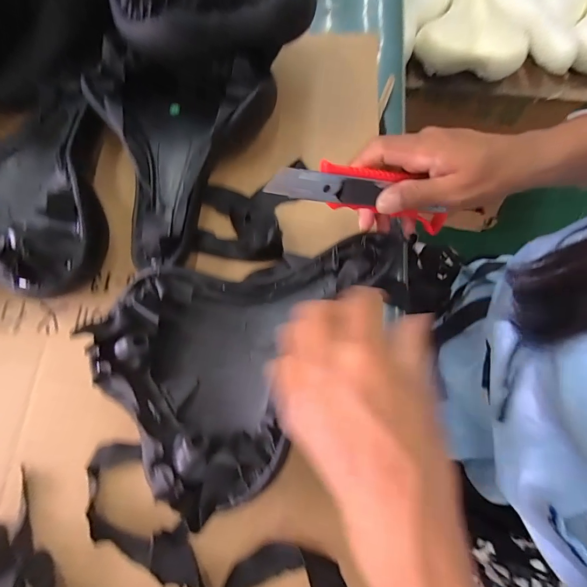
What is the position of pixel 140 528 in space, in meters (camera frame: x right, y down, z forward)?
(-0.115, 0.176, 0.255)

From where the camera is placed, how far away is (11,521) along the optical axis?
0.263 metres

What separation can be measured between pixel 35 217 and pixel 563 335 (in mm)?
427

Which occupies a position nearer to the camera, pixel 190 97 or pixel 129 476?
pixel 129 476

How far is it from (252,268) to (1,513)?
0.911 ft

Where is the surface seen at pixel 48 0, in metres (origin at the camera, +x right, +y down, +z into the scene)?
(-0.229, -0.274, 0.319)

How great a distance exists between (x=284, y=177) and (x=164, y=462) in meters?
0.198

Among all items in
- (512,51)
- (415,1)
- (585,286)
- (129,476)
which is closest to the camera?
(585,286)

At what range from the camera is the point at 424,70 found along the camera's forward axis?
1.906 ft

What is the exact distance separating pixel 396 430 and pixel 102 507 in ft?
0.808

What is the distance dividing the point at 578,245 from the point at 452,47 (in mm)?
514

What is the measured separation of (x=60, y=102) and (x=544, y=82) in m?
0.724

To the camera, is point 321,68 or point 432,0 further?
point 432,0

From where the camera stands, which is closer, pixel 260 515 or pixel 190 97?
pixel 260 515

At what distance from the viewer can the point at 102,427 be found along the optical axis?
0.294 m

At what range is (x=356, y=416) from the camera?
5.82 inches

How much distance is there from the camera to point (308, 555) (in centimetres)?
24.4

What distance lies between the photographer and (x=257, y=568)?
0.799 feet

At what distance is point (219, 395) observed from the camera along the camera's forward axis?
9.88 inches

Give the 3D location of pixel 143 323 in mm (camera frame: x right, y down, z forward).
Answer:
(-109, 22, 247)

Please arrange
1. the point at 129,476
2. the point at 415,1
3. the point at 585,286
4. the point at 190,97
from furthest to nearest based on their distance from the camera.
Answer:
1. the point at 415,1
2. the point at 190,97
3. the point at 129,476
4. the point at 585,286

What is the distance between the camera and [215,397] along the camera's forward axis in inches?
9.88

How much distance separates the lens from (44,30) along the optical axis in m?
0.330
